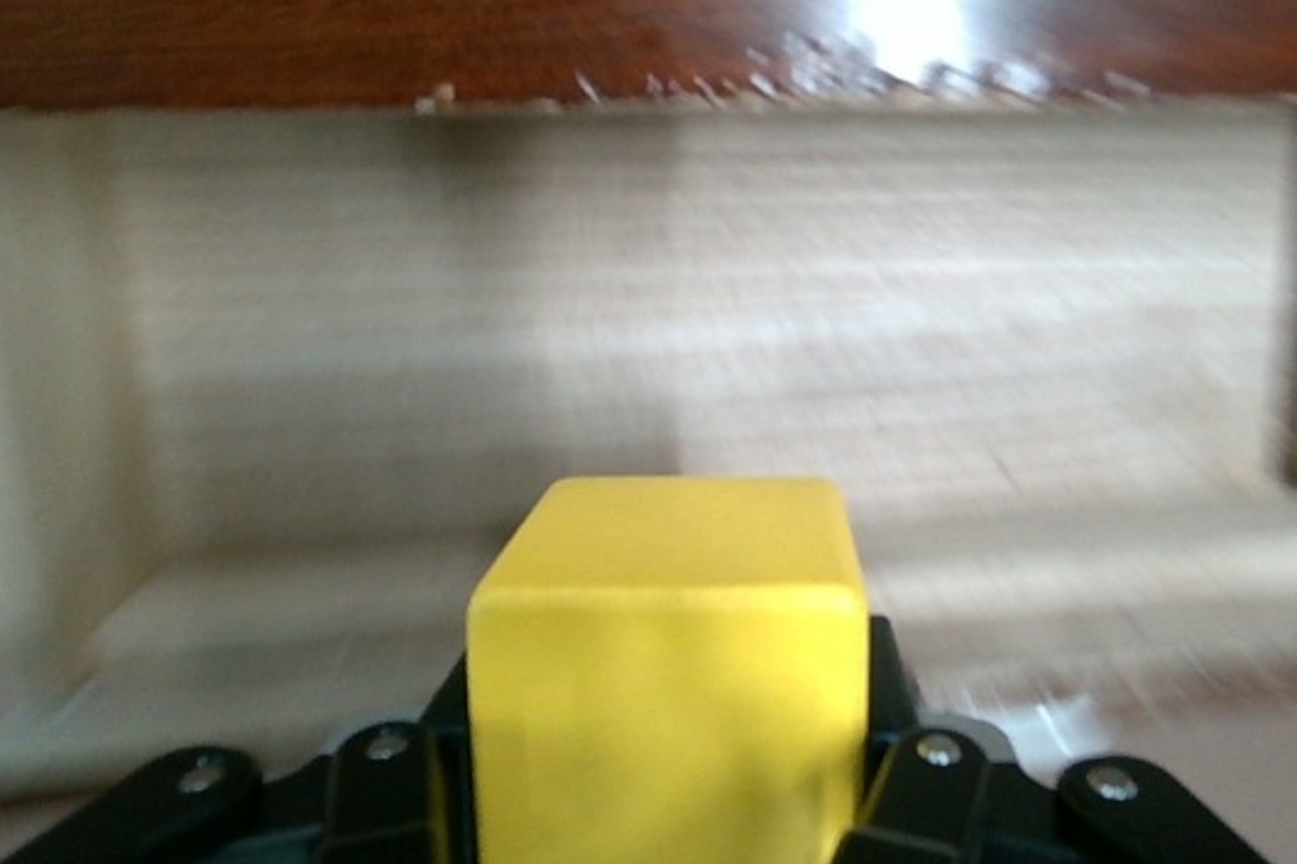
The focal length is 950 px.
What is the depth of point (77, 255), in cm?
20.3
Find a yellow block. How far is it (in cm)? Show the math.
Pixel: (666, 625)
Edges: (471, 691), (865, 691)
Apparent size = 865 − 471 = 394 px
Physical size ≈ 5.3 cm
Distance from the camera = focal length × physical size / apparent size = 950 × 5.3 / 394 = 12.8 cm
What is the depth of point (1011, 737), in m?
0.194
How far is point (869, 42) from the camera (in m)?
0.162
